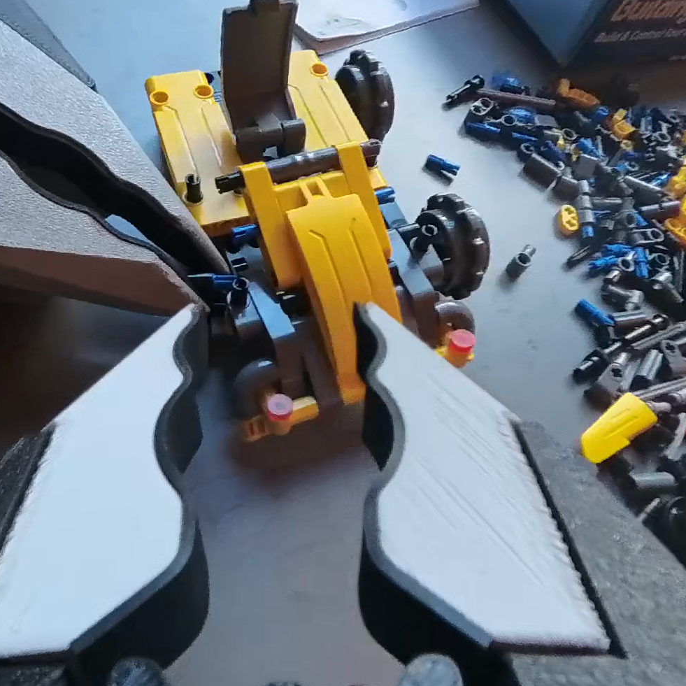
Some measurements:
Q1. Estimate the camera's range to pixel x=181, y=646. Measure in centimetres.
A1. 7.0 centimetres or so.

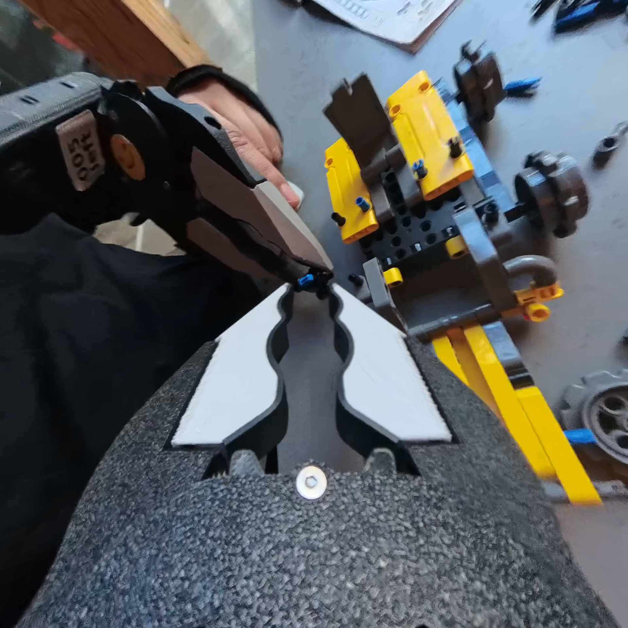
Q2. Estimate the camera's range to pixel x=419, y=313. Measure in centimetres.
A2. 15.8 centimetres or so.

